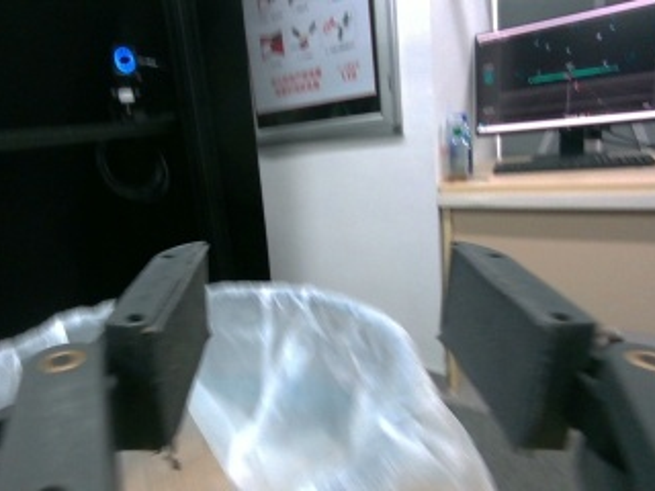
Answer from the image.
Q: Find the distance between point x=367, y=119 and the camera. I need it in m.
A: 1.46 m
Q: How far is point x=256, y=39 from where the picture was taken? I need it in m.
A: 1.59 m
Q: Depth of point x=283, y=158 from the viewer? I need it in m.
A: 1.70 m
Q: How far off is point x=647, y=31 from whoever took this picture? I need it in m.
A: 1.39 m
